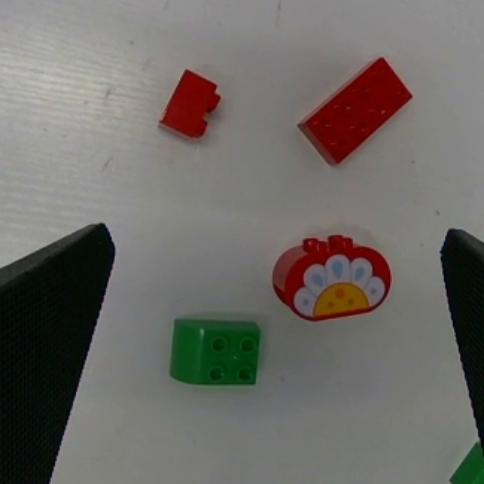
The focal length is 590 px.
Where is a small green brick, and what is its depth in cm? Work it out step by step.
Pixel: (212, 350)
Edge pixels: (172, 350), (258, 355)
Size in the image = sqrt((258 - 172)^2 + (355 - 350)^2) = 86 px
Actual size: about 4.8 cm
Depth = focal length * actual size / size in the image = 590 * 4.8 / 86 = 32.9 cm
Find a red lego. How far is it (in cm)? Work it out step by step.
Pixel: (374, 96)
Edge pixels: (316, 146), (397, 76)
Size in the image = sqrt((397 - 316)^2 + (146 - 76)^2) = 107 px
Actual size: about 6.5 cm
Depth = focal length * actual size / size in the image = 590 * 6.5 / 107 = 35.8 cm
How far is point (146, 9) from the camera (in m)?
0.33
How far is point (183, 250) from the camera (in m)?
0.34
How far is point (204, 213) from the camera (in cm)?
33.8
